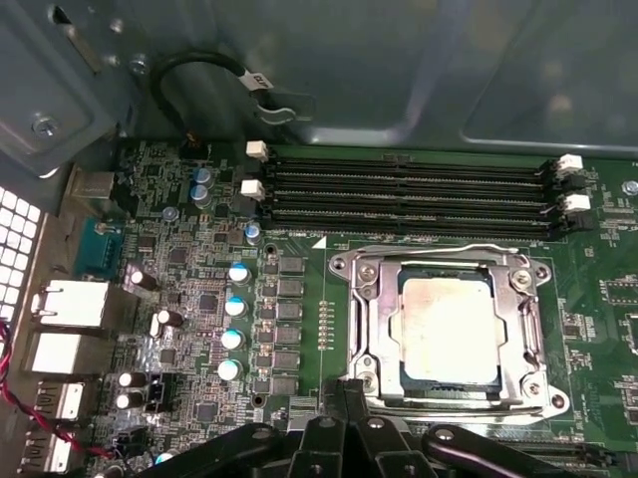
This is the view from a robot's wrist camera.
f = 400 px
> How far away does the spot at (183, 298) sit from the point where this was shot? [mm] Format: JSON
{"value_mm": 179}
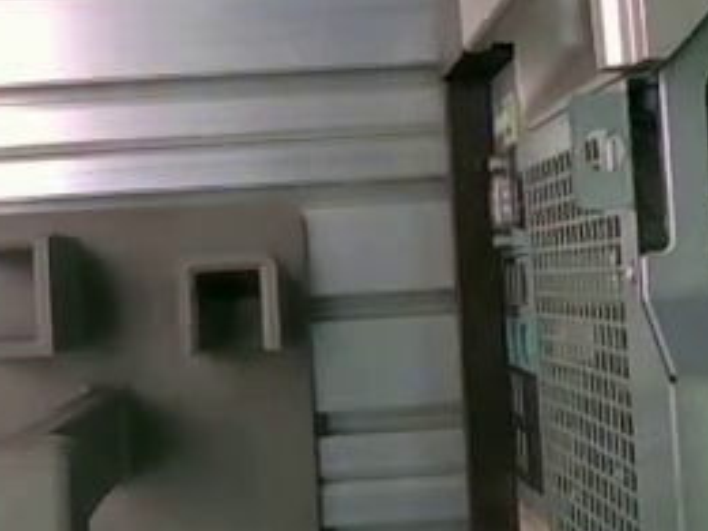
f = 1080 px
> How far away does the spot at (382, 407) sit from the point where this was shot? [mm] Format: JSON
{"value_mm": 377}
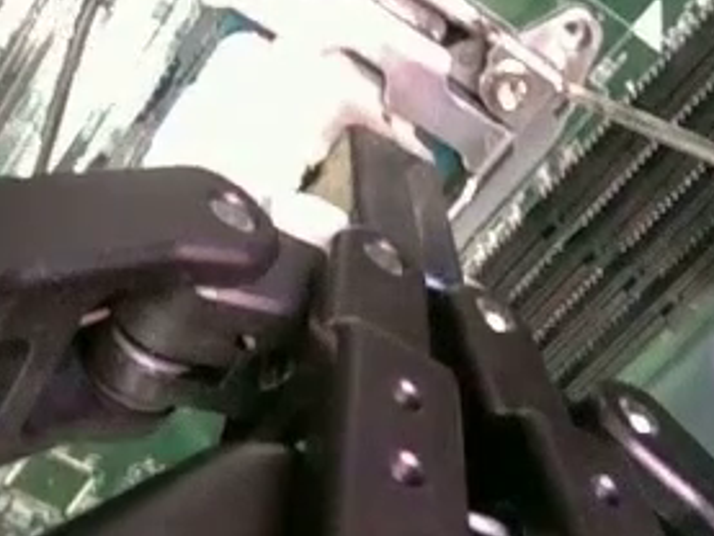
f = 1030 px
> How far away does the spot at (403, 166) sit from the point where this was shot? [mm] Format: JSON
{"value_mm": 160}
